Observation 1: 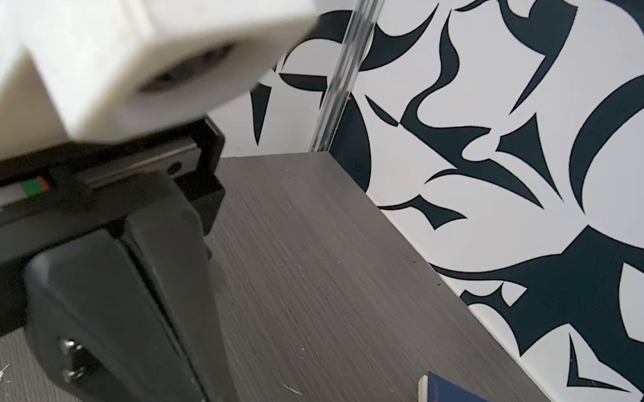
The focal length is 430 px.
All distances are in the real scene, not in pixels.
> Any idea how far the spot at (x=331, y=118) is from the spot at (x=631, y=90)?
19.3 inches
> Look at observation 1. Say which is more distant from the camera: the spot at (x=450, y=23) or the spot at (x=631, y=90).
the spot at (x=450, y=23)
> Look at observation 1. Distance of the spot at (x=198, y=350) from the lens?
4.0 inches
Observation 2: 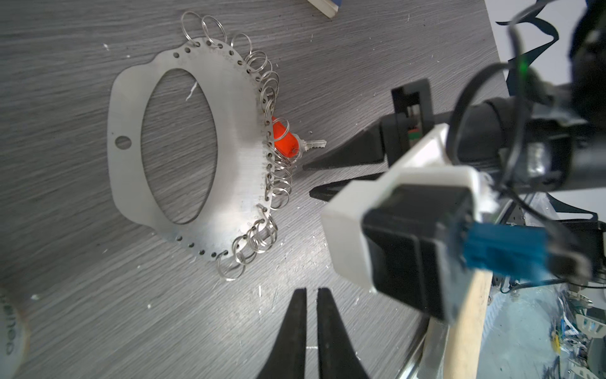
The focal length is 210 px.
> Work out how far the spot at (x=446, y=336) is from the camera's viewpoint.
10.7 inches
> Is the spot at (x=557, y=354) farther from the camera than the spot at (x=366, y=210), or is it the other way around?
the spot at (x=557, y=354)
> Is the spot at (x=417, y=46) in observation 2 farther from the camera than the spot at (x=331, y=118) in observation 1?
nope
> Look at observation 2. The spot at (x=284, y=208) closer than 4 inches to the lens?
nope
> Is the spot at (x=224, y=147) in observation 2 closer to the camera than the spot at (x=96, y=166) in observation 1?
nope
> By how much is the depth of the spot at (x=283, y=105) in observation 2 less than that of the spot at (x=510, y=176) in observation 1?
17.4 inches
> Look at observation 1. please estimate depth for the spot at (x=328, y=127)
36.4 inches
